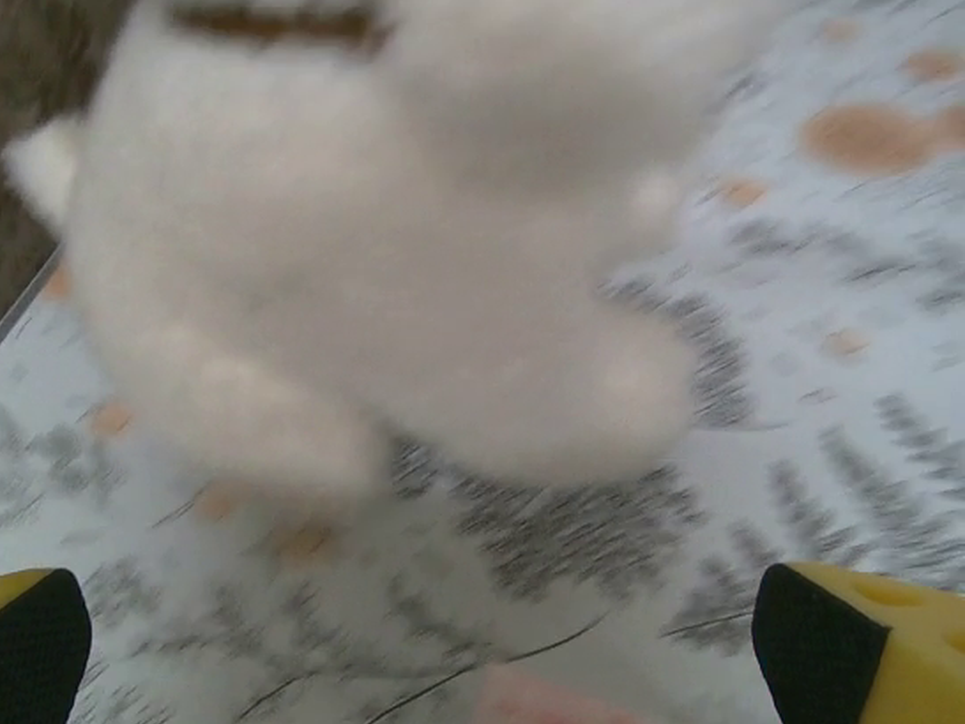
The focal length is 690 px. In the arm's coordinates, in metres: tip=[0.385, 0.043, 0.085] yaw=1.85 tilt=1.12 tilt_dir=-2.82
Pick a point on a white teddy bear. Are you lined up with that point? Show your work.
White teddy bear: pixel (400, 223)
Where the gripper would land if it went straight down: (455, 705)
Error right in the image ≈ 0.001 m
Error up in the image ≈ 0.047 m
Image right, in the arm's axes = (cos(yaw), sin(yaw)) = (cos(1.85), sin(1.85)) = (-0.276, 0.961)
Image up, in the arm's axes = (-sin(yaw), cos(yaw)) = (-0.961, -0.276)
Move = error right × image right + error up × image up = 0.001 × (-0.276, 0.961) + 0.047 × (-0.961, -0.276) = (-0.045, -0.012) m
Target = tip + move = (0.385, 0.043) + (-0.045, -0.012) = (0.340, 0.031) m
Length of the move = √((-0.045)² + (-0.012)²) = 0.047 m
Lined up (within 0.02 m)? 0.047 ≥ 0.02, so no
